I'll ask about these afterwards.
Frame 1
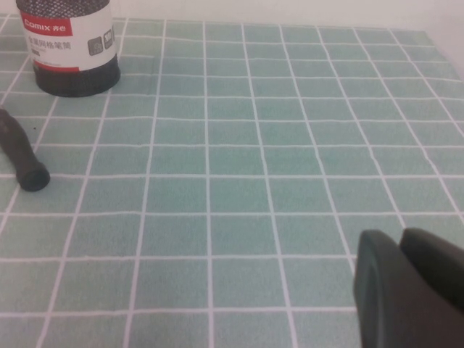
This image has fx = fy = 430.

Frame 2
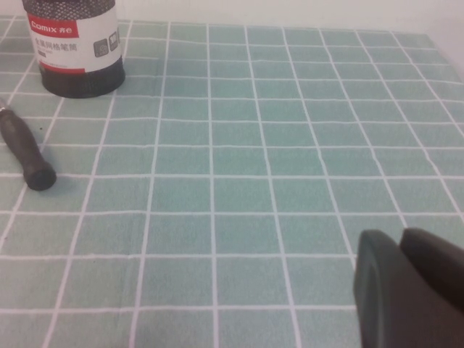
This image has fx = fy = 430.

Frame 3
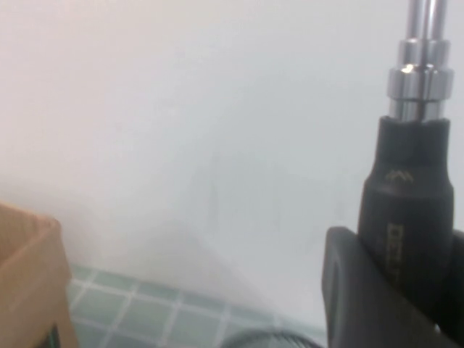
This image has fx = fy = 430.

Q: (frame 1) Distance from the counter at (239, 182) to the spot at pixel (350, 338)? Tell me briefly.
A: Just about 152 mm.
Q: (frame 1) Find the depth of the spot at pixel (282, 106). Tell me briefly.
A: It's about 474 mm away.
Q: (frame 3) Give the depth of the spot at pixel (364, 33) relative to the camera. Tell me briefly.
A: Its depth is about 305 mm.
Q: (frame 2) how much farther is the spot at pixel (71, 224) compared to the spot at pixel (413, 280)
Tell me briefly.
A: The spot at pixel (71, 224) sits 234 mm further back.
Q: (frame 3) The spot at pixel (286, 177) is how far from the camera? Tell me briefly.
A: Looks like 364 mm.
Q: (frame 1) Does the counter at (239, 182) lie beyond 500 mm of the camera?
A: no
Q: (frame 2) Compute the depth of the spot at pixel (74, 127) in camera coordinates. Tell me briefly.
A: Maybe 413 mm.
